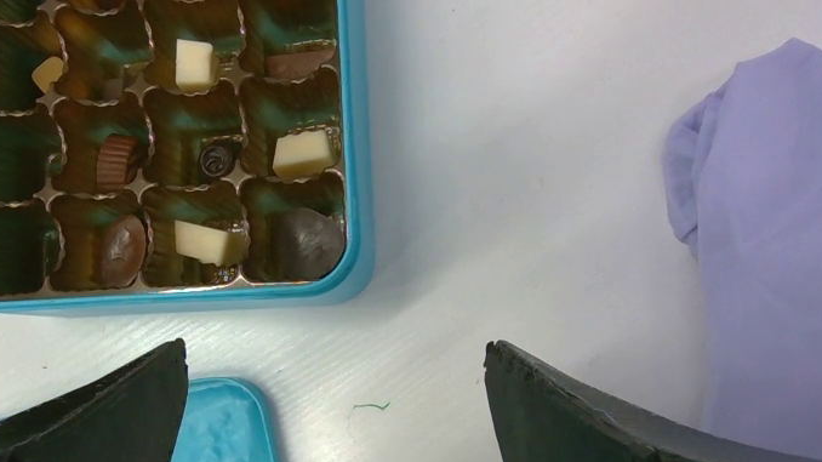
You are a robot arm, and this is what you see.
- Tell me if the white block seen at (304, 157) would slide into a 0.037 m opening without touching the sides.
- Yep.
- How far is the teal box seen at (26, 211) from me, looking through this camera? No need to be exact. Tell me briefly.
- 0.24 m or so.
